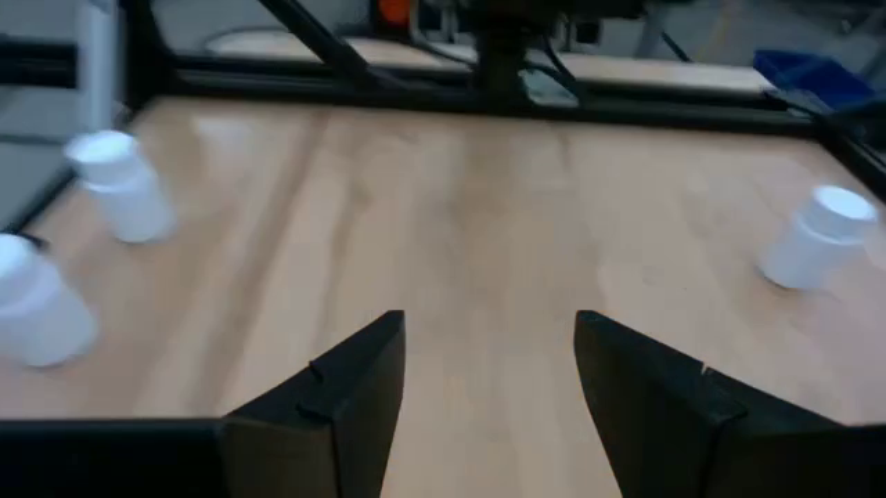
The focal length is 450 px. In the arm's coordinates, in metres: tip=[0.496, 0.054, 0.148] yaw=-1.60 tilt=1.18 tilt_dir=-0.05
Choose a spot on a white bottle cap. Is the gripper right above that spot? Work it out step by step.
White bottle cap: pixel (20, 257)
Spot straight below the gripper: below the image
Offset right in the image ≈ -0.217 m
Offset up in the image ≈ 0.091 m
Image right, in the arm's axes = (cos(yaw), sin(yaw)) = (cos(-1.60), sin(-1.60)) = (-0.029, -1.000)
Image up, in the arm's axes = (-sin(yaw), cos(yaw)) = (1.000, -0.029)
Move = offset right × image right + offset up × image up = -0.217 × (-0.029, -1.000) + 0.091 × (1.000, -0.029) = (0.097, 0.214) m
Goal = tip + move = (0.496, 0.054) + (0.097, 0.214) = (0.593, 0.268) m
Length of the move = √(0.097² + 0.214²) = 0.235 m
Lined up (within 0.02 m)? 0.235 ≥ 0.02, so no
